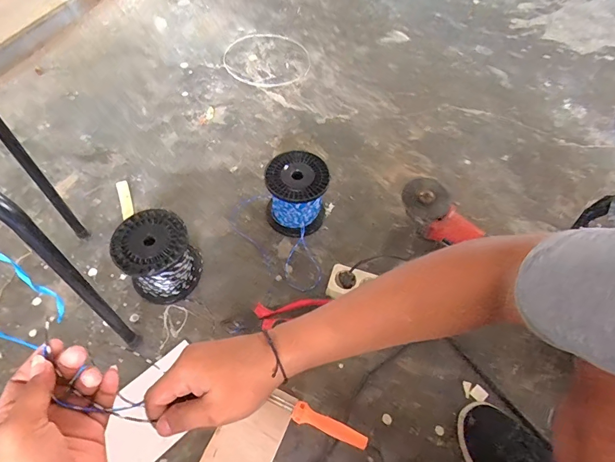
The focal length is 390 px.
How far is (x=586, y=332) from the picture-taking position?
0.888 ft

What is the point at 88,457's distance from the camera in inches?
10.57

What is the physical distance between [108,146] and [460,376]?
2.903 feet

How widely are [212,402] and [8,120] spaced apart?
102.8 cm

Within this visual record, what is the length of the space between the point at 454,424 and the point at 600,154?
780 millimetres

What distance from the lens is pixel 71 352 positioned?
0.282 meters

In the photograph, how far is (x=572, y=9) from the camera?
1.367 meters

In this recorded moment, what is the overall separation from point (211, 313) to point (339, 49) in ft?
2.850

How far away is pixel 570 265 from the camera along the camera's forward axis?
29.4cm

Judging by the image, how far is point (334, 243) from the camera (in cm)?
79.8

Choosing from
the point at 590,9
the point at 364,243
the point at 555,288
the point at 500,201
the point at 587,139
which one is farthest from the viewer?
the point at 590,9

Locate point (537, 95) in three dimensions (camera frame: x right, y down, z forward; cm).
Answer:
(60.6, -36.0, 109.3)

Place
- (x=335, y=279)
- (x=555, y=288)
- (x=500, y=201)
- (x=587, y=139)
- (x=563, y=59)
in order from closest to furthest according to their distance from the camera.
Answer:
(x=555, y=288) < (x=335, y=279) < (x=500, y=201) < (x=587, y=139) < (x=563, y=59)

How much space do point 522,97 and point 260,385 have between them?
1.072m

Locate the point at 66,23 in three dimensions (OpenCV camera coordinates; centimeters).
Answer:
(-77.2, -66.5, 120.0)

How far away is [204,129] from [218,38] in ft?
1.338

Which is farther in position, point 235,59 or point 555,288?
point 235,59

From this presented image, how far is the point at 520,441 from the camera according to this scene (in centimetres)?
58.6

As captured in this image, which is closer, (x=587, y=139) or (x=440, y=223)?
(x=440, y=223)

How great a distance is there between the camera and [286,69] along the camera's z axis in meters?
1.095

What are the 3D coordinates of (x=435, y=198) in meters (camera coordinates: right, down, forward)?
(0.237, -0.060, 0.756)

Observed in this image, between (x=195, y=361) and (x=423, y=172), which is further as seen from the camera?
(x=423, y=172)

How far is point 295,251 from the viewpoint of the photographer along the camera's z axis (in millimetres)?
774
